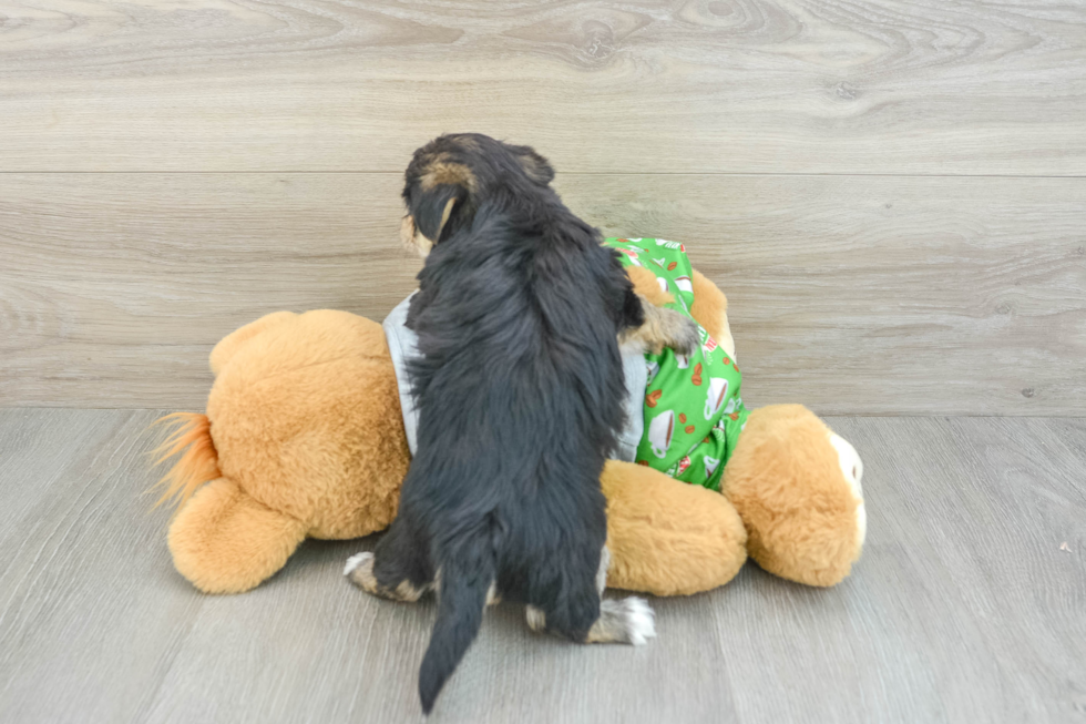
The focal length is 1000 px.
Distance of the brown teddy bear seen at (358,456) relative to the green shirt seen at (686,383)? Use mm.
=> 194 millimetres
what depth is the green shirt at
Use mm.
=> 578 millimetres
Looking at this photo, what's the depth of the black and tan puppy? Use mm.
=> 500 millimetres
Measure the straight-line distance from the black and tan puppy seen at (511,405) to pixel (468,4). Use mm.
=> 279 millimetres
